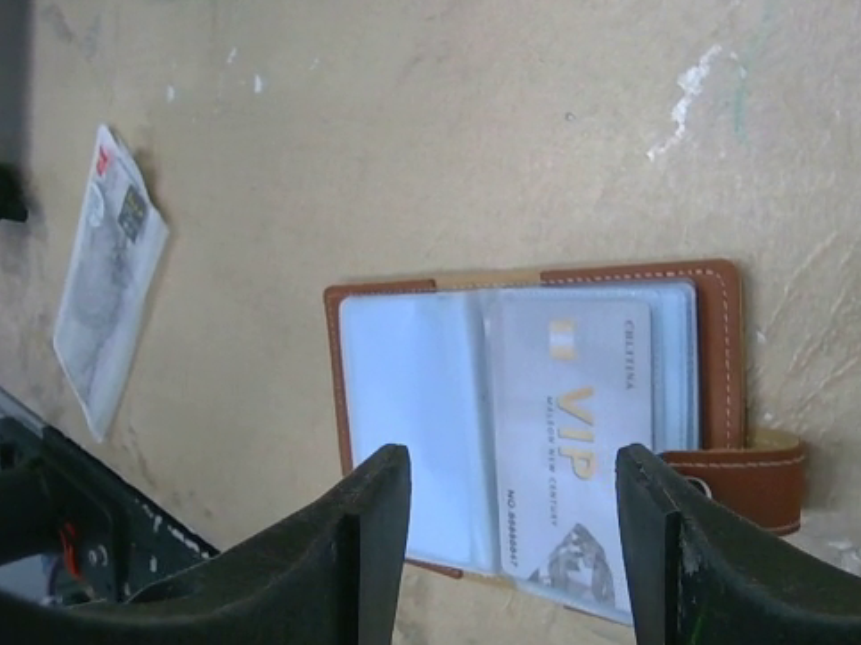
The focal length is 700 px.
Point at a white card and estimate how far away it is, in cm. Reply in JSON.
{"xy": [571, 364], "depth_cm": 19.3}
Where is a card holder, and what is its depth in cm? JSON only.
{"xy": [432, 405], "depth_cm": 23.4}
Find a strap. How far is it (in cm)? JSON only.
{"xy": [758, 481], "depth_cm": 15.6}
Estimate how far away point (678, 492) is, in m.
0.112
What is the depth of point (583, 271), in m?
0.194
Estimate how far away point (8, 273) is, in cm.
49.9
